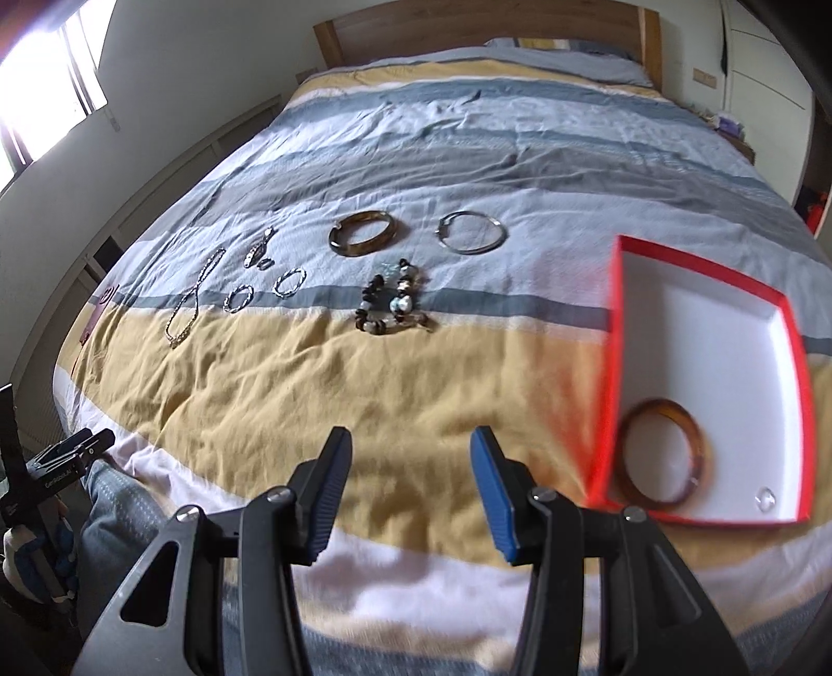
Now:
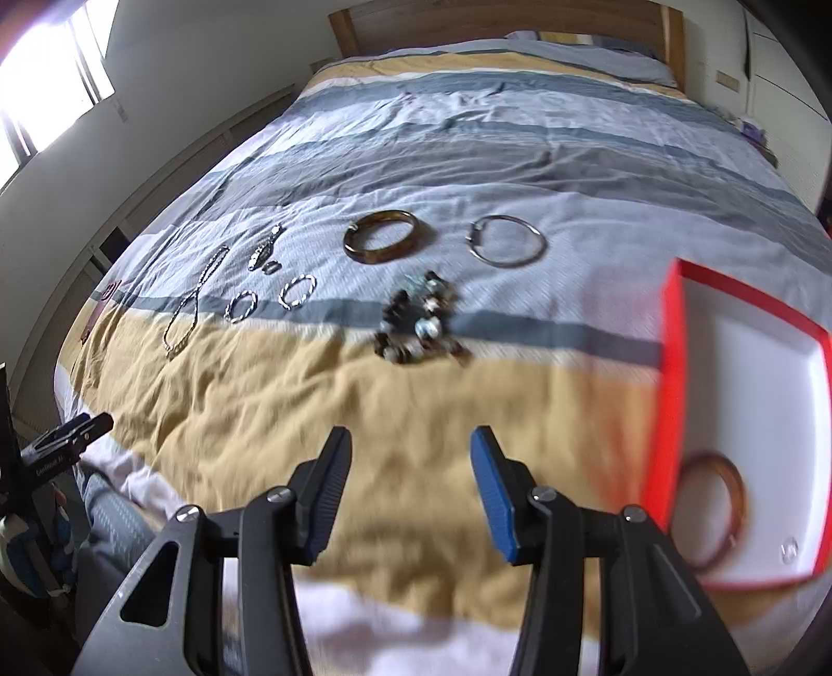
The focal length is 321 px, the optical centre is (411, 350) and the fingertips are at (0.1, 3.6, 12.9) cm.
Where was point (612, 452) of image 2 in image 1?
[561, 396]
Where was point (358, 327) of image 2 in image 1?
[342, 307]
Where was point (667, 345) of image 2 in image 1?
[614, 310]
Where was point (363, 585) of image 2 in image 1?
[347, 522]
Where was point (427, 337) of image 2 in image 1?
[400, 311]
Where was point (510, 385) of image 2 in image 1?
[470, 345]
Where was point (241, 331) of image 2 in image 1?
[239, 318]
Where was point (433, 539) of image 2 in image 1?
[406, 473]
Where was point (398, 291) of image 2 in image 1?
[375, 276]
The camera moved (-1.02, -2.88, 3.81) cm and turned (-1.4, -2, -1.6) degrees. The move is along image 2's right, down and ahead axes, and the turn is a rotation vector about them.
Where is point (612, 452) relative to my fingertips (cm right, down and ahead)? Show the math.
Match in image 1: (561, 396)
Lens distortion: too large to triangulate
Depth ≈ 14.8 cm
Right of the camera ≈ 11.3 cm
Down from the camera ≈ 5.7 cm
Offset = (right, down, depth) - fingertips = (11.3, 5.7, 14.8) - (0.1, 3.6, 12.9) = (11.2, 2.1, 1.9) cm
Between the fingers? no
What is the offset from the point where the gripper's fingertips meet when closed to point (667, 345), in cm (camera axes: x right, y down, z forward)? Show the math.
Match in image 1: (614, 310)
Lens distortion: too large to triangulate
Depth ≈ 16.3 cm
Right of the camera ≈ 17.0 cm
Down from the camera ≈ -0.4 cm
Offset = (right, down, depth) - fingertips = (17.0, -0.4, 16.3) - (0.1, 3.6, 12.9) = (16.9, -4.0, 3.4) cm
Between the fingers? no
